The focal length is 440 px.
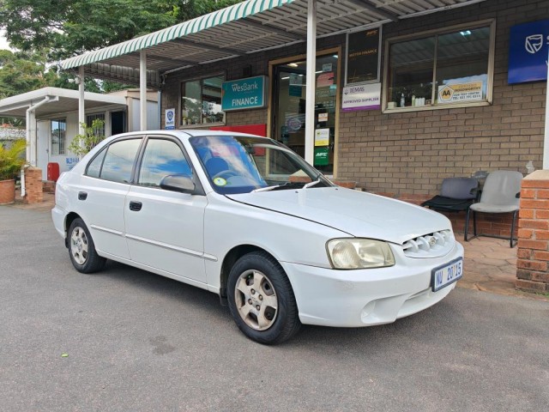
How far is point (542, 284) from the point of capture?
13.5 feet

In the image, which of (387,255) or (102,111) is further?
(102,111)

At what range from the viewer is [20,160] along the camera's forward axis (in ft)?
41.0

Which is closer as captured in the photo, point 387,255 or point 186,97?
point 387,255

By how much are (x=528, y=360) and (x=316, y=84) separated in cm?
693

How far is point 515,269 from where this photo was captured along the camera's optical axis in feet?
16.4

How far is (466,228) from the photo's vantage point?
248 inches

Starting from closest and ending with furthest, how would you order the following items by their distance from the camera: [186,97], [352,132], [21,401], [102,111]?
[21,401], [352,132], [186,97], [102,111]

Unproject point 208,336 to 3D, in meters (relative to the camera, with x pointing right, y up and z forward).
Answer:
(-0.49, -0.96, 3.27)

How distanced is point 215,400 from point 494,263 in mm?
4077

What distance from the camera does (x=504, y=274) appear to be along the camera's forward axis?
15.8 ft

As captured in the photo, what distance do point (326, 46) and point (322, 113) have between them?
126 centimetres

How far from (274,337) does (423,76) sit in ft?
19.3

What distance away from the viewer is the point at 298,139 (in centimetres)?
936

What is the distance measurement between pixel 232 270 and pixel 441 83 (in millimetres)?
5523

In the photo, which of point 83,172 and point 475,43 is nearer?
point 83,172

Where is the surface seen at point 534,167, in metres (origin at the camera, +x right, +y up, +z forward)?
(3.72, 0.55, 6.29)

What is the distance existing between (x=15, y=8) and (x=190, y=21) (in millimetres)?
11291

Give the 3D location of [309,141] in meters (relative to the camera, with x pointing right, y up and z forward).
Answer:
(0.50, 0.93, 6.30)

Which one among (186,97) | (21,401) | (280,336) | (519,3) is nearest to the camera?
(21,401)

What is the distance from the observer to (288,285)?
9.56 ft

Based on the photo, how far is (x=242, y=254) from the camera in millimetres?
3295

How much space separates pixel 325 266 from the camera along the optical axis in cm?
274
